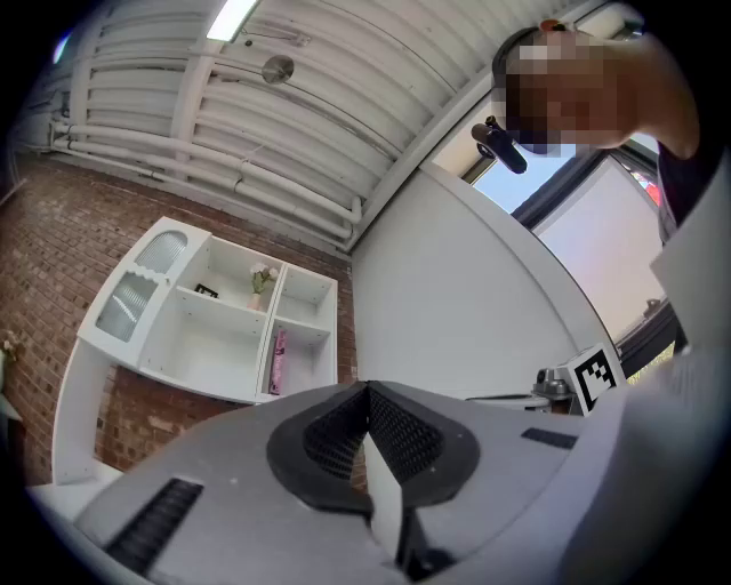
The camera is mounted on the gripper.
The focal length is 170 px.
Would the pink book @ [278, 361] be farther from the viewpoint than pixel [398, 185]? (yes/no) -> No.
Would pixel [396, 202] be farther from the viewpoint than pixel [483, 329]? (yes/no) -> Yes.
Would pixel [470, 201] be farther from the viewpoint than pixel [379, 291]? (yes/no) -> No.
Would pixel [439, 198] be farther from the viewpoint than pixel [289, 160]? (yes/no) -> No.
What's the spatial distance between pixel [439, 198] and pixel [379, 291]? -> 739 millimetres.
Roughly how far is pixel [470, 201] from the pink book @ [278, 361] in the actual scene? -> 1127 millimetres.
